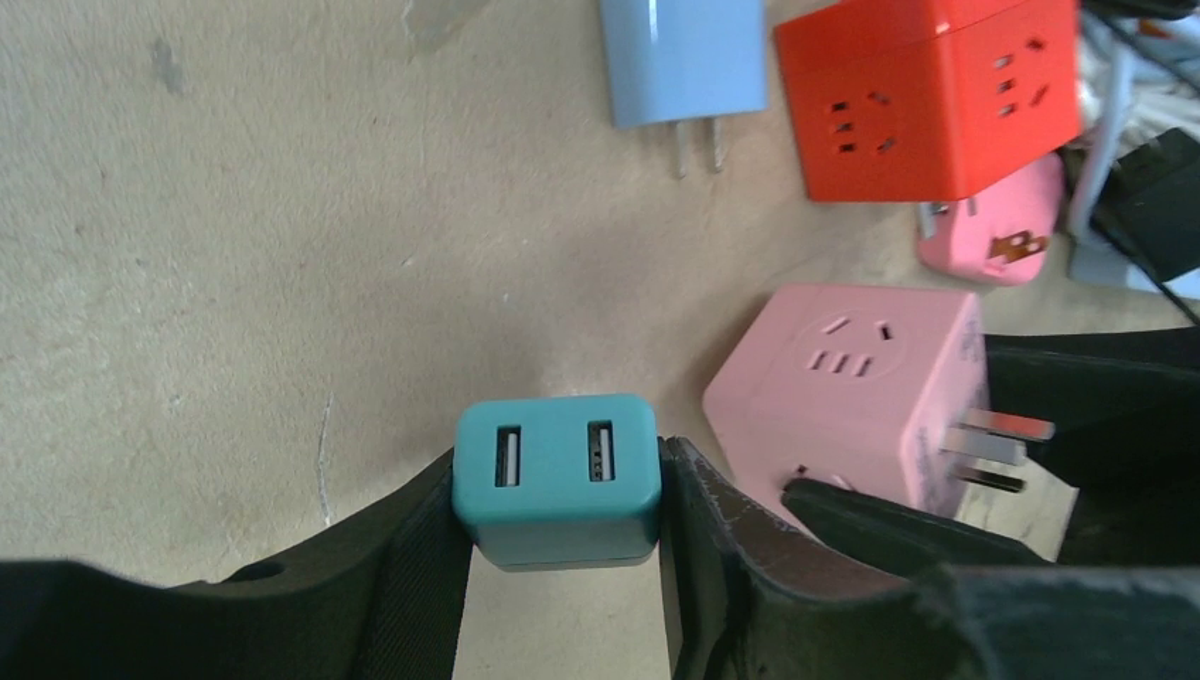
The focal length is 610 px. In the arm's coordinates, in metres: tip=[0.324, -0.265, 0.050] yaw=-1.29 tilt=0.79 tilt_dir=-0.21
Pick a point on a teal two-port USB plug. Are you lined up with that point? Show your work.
Teal two-port USB plug: pixel (556, 479)
Going straight down, the gripper lands at: (576, 445)
Error right in the picture ≈ -0.016 m
Error up in the picture ≈ 0.005 m (measured in the arm's xy plane; from this camera angle, the point appears below the landing spot)
Picture right, in the arm's axes = (cos(yaw), sin(yaw)) = (cos(-1.29), sin(-1.29)) = (0.277, -0.961)
Picture up, in the arm's axes = (-sin(yaw), cos(yaw)) = (0.961, 0.277)
Move = error right × picture right + error up × picture up = -0.016 × (0.277, -0.961) + 0.005 × (0.961, 0.277) = (0.000, 0.017) m
New position = tip + move = (0.324, -0.265) + (0.000, 0.017) = (0.324, -0.248) m
Distance to move = √(0.000² + 0.017²) = 0.017 m
Lined up (within 0.02 m)? 0.017 < 0.02, so yes
